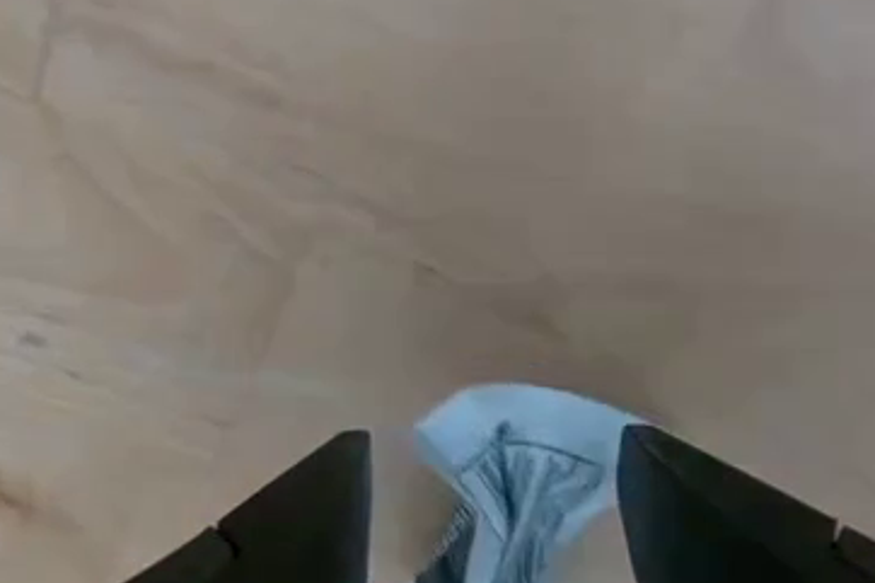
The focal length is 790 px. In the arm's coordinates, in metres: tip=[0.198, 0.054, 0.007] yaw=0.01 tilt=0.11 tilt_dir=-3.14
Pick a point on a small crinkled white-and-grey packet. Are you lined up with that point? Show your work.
Small crinkled white-and-grey packet: pixel (518, 441)
Going straight down, the gripper lands at: (495, 420)
Offset right in the picture ≈ 0.004 m
Offset up in the picture ≈ -0.004 m
Picture right, in the arm's axes = (cos(yaw), sin(yaw)) = (cos(0.01), sin(0.01)) = (1.000, 0.010)
Picture up, in the arm's axes = (-sin(yaw), cos(yaw)) = (-0.010, 1.000)
Move = offset right × picture right + offset up × picture up = 0.004 × (1.000, 0.010) + (-0.004) × (-0.010, 1.000) = (0.004, -0.004) m
Target = tip + move = (0.198, 0.054) + (0.004, -0.004) = (0.202, 0.050) m
Length of the move = √(0.004² + (-0.004)²) = 0.006 m
Lined up (within 0.02 m)? 0.006 < 0.02, so yes
